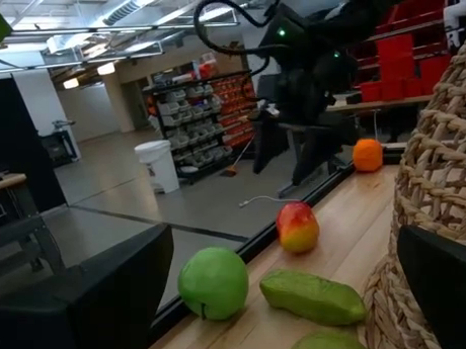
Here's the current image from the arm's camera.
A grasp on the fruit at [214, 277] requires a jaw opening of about 8cm.
